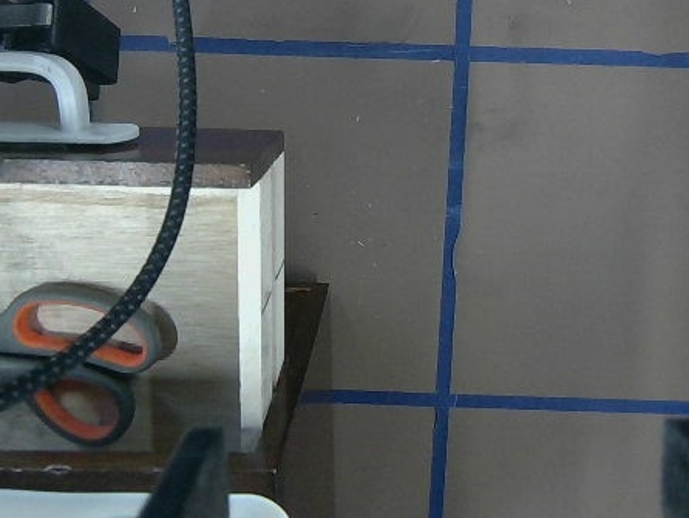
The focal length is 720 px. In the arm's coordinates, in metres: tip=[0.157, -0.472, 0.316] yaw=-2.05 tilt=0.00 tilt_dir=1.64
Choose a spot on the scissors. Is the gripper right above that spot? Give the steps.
Scissors: at (90, 407)
Where the gripper would land: (409, 213)
Error right in the image ≈ -0.156 m
Error up in the image ≈ -0.066 m
Image right, in the arm's axes = (cos(yaw), sin(yaw)) = (cos(-2.05), sin(-2.05)) = (-0.461, -0.887)
Image up, in the arm's axes = (-sin(yaw), cos(yaw)) = (0.887, -0.461)
Move = error right × image right + error up × image up = -0.156 × (-0.461, -0.887) + (-0.066) × (0.887, -0.461) = (0.013, 0.169) m
Target = tip + move = (0.157, -0.472) + (0.013, 0.169) = (0.170, -0.303) m
Length of the move = √(0.013² + 0.169²) = 0.169 m
Lined up (within 0.02 m)? 0.169 ≥ 0.02, so no
